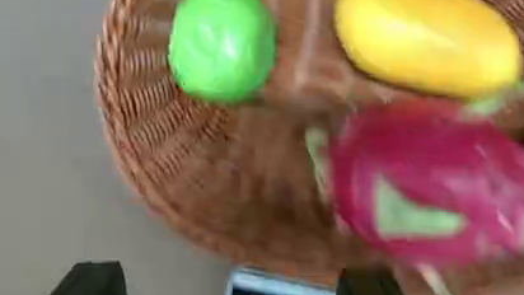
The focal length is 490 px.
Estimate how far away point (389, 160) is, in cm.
26.1
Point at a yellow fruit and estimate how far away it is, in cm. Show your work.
Position in the image: (430, 40)
Endpoints: (336, 25), (521, 54)
Apparent size = sqrt((521 - 336)^2 + (54 - 25)^2) = 187 px
Real size: about 11.3 cm
Distance from the camera = focal length * real size / apparent size = 490 * 11.3 / 187 = 29.6 cm
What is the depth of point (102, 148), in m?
0.381
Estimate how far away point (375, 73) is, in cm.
31.5
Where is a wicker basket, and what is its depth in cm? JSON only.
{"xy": [223, 173], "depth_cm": 36.3}
